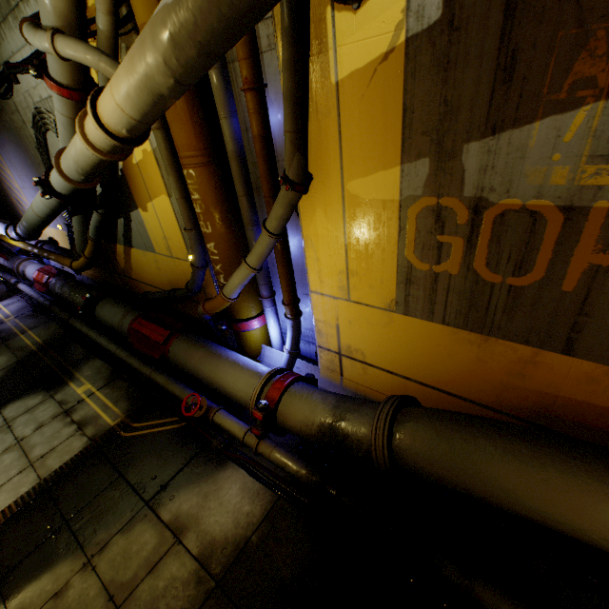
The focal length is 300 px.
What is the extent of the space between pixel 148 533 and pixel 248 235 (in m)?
4.24

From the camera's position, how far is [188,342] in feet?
19.3

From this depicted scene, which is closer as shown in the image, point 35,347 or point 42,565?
point 42,565

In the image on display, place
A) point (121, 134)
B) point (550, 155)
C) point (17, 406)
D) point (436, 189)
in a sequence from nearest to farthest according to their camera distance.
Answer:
1. point (550, 155)
2. point (436, 189)
3. point (121, 134)
4. point (17, 406)

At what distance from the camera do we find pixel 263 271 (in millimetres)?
5133

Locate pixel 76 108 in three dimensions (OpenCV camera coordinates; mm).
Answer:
(-3605, -3093, 4816)

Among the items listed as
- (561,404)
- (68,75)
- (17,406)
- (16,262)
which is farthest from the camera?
(16,262)

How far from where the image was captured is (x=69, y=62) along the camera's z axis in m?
4.27

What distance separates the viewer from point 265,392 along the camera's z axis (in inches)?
181

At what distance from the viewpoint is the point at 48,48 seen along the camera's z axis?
3.88 metres

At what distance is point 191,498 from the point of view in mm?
4145

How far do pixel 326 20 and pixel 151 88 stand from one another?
1.68 metres

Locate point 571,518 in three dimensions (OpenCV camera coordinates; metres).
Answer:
(1.99, 1.59, 2.27)

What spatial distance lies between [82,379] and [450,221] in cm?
758

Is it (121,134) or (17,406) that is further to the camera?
(17,406)

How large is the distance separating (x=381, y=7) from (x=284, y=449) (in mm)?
4867

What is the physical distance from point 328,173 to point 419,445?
3032mm

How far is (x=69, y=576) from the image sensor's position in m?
3.56

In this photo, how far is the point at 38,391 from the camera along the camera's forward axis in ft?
21.0

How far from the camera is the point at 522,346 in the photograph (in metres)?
3.11

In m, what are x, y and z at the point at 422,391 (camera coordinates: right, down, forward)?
(1.63, 1.21, 4.23)

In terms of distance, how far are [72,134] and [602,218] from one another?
7.15 m

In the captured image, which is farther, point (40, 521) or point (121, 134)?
point (40, 521)
